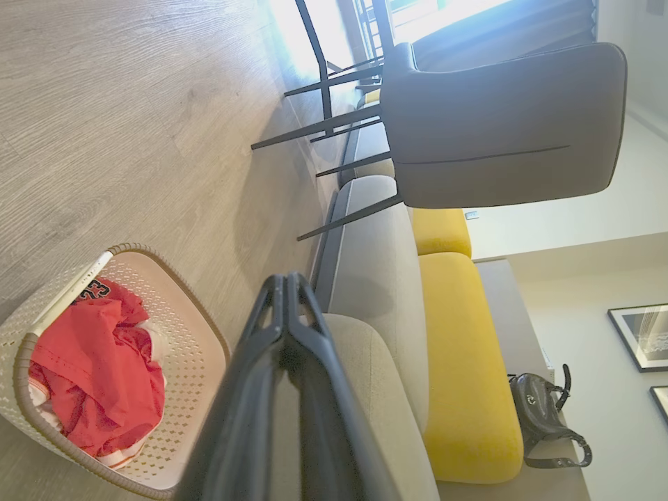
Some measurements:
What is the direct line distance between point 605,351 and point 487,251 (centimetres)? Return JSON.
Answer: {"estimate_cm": 92.7}
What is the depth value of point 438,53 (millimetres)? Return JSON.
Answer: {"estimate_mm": 1239}
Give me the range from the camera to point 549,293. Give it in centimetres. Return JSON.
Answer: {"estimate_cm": 264.7}
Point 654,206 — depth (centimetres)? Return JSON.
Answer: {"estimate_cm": 249.0}
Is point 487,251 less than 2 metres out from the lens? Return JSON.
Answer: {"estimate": false}
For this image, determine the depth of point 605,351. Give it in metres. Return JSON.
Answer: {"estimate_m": 2.231}
